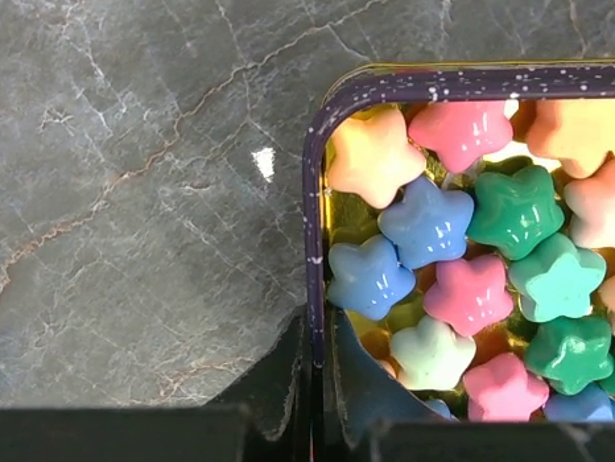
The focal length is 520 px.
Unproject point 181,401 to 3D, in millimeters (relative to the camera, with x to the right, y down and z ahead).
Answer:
(-43, 58, 173)

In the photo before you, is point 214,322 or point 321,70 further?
point 214,322

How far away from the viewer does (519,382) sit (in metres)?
0.139

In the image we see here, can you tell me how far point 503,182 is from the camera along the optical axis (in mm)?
122

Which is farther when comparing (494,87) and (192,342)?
(192,342)

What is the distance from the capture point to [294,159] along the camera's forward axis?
0.140m

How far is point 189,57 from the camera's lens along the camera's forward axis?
0.437 ft

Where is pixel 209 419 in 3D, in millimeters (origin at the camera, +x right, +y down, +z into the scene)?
(-6, 12, 34)

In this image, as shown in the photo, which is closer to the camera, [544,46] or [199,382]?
[544,46]

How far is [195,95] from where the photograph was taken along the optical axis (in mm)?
136

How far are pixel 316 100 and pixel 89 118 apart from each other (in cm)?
6.1

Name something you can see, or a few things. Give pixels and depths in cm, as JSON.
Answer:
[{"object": "candies", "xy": [516, 206], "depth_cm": 12.1}]

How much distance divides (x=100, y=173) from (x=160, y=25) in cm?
4.3

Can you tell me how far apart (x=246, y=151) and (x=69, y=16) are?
0.054 meters

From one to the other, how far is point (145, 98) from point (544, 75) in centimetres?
9.6

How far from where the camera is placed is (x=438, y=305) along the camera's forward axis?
0.442 feet

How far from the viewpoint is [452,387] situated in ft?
0.472

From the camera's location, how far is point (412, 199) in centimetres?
12.5
